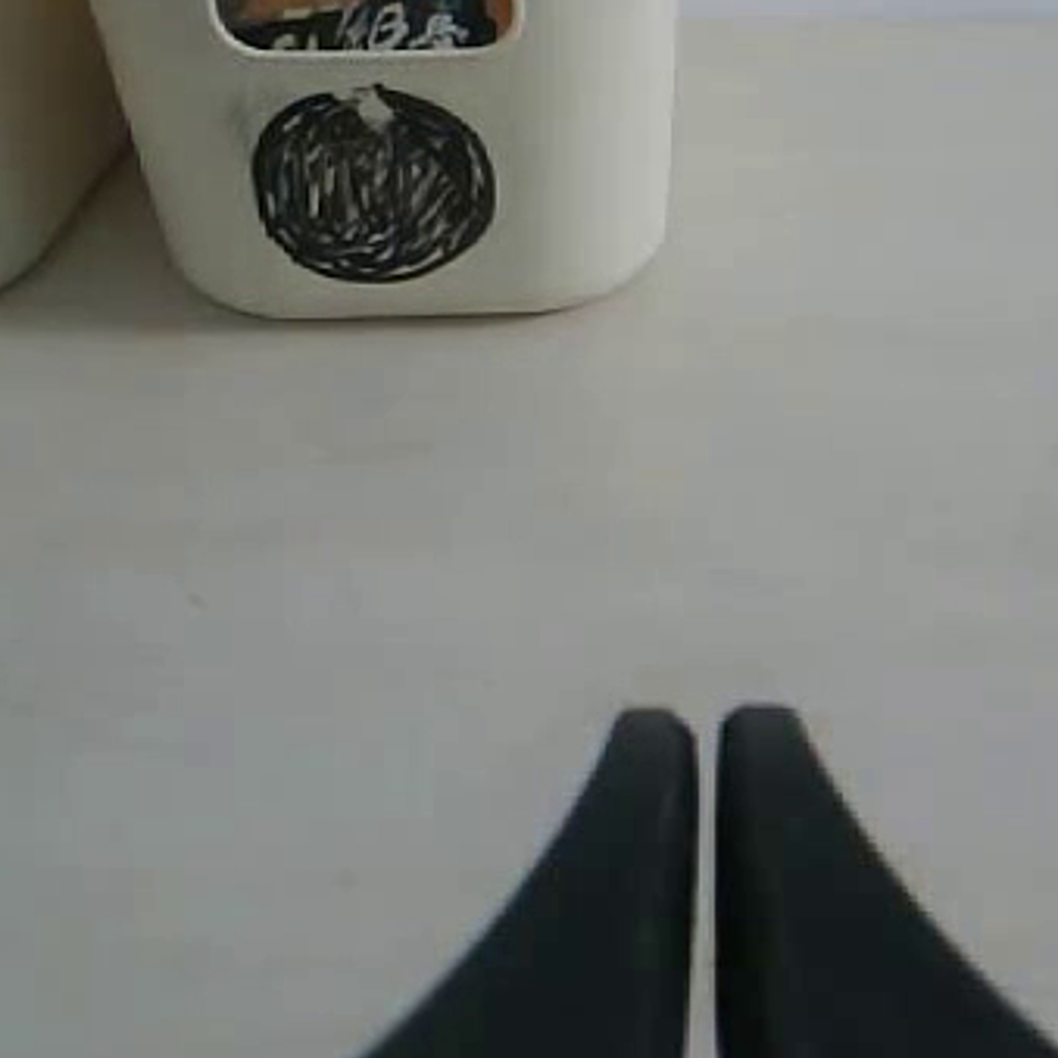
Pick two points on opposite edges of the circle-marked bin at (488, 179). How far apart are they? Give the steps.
Real size ~ 15.6 cm
Edge pixels: (101, 18), (675, 18)
Size in pixels = 675 - 101 = 574 px
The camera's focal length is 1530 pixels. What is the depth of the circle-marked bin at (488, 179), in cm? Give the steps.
Distance = focal length * real size / size in pixels = 1530 * 15.6 / 574 = 41.6 cm
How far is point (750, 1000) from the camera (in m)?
0.083
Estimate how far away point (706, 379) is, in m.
0.455
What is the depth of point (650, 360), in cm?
46.2
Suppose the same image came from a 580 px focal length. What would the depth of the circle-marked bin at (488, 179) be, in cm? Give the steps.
Distance = focal length * real size / size in pixels = 580 * 15.6 / 574 = 15.8 cm
